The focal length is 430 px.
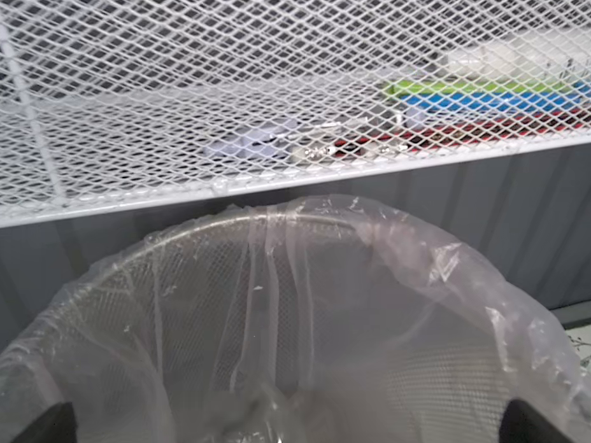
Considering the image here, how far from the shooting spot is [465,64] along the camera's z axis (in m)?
0.239

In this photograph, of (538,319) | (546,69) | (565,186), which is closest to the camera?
(538,319)

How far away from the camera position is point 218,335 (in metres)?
0.296

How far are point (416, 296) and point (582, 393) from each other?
8.4cm

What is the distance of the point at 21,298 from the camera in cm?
35.6

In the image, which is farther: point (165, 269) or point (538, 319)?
point (165, 269)

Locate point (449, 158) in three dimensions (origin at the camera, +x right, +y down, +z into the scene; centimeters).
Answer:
(7.0, -2.8, 19.6)

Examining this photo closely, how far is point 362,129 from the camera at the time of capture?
19.6 centimetres

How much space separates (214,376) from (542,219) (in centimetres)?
37.9

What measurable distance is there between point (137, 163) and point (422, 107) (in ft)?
0.459

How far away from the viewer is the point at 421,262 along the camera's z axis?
245mm

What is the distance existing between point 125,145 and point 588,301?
65.5cm

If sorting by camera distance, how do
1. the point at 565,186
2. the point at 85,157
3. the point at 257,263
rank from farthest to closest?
the point at 565,186, the point at 257,263, the point at 85,157

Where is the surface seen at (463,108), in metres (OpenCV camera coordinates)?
(0.086, -0.055, 0.218)

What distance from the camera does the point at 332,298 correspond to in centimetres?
29.3

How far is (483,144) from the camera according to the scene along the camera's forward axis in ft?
0.662

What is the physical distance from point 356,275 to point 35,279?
259 millimetres

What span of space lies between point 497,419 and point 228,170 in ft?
0.599

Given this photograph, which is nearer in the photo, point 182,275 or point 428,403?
point 182,275

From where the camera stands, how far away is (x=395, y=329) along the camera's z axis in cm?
27.9

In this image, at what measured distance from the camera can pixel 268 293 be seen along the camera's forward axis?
29.3cm

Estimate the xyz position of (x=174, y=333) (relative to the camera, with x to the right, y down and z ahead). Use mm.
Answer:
(-77, 65, 276)
